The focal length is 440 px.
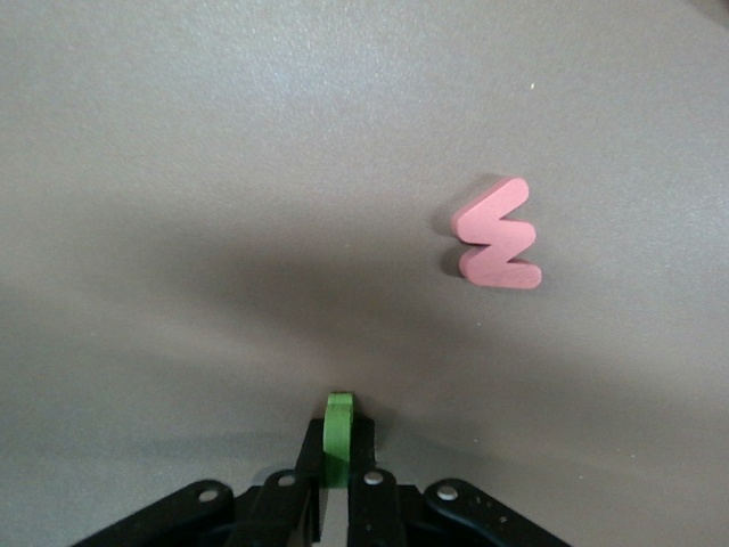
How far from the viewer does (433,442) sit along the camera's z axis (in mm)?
162

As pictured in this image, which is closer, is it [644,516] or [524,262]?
[524,262]

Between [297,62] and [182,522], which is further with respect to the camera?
[297,62]

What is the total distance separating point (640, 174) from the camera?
141mm

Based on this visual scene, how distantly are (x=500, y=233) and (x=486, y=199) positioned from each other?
0.011 meters

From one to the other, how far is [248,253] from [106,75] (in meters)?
0.062

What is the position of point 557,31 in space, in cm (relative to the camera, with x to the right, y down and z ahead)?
(5.5, -7.2, 12.7)

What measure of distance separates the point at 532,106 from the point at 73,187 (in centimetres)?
13.8

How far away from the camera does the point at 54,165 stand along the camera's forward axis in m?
0.125

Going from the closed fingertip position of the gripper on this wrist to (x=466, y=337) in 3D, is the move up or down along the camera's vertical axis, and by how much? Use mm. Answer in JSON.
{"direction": "up", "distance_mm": 42}

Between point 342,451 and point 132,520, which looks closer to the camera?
point 132,520

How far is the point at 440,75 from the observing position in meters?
0.128

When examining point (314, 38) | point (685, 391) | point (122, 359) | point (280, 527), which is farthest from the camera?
point (685, 391)

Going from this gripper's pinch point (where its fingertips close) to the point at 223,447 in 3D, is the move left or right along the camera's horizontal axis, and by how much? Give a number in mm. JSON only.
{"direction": "left", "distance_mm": 40}

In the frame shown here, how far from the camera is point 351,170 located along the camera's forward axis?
0.437 feet

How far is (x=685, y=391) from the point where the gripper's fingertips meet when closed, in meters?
0.132

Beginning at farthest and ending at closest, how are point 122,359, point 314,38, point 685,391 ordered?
point 685,391 > point 122,359 > point 314,38

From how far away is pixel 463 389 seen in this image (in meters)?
0.157

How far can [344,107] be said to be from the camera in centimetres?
12.8

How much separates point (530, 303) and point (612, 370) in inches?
1.72

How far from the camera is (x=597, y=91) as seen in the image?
0.436 feet

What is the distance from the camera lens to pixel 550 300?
150 millimetres

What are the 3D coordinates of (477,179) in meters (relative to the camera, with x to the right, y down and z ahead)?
(0.034, -0.031, 0.137)

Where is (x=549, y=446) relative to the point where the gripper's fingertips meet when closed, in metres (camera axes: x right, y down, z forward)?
(0.080, 0.002, 0.003)

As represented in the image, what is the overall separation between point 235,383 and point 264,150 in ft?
0.251

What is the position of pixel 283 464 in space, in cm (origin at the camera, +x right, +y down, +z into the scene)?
(-3.1, 6.7, 15.9)

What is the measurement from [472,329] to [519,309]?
1.8 cm
